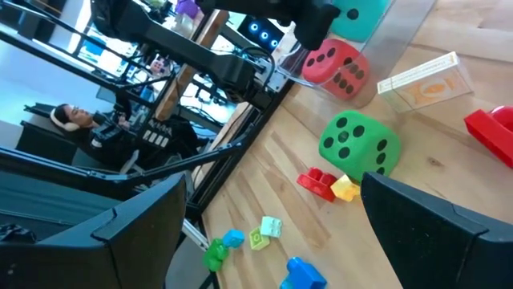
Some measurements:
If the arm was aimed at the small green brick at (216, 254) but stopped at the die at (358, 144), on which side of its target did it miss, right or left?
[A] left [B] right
[B] right
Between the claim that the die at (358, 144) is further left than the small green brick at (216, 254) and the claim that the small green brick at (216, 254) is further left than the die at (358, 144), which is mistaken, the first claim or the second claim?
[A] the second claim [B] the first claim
[B] the first claim
